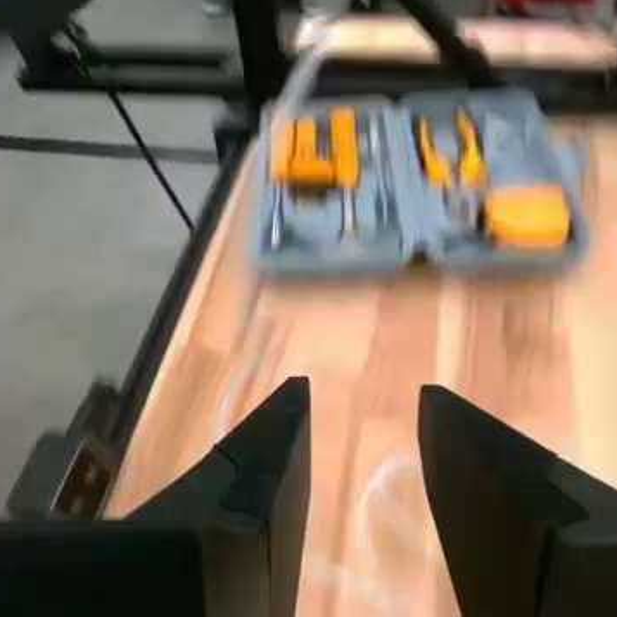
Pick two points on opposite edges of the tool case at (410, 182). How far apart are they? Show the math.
True span: about 25.3 cm
Endpoints: (260, 182), (579, 182)
Span in the image = 579 - 260 = 319 px
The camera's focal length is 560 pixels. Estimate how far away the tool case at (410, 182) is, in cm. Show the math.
Distance = focal length * true span / span in the image = 560 * 25.3 / 319 = 44.4 cm
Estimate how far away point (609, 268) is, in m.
0.412
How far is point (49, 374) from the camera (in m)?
1.268
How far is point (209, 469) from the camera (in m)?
0.069
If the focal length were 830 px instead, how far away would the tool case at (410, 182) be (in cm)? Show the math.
Distance = focal length * true span / span in the image = 830 * 25.3 / 319 = 65.8 cm
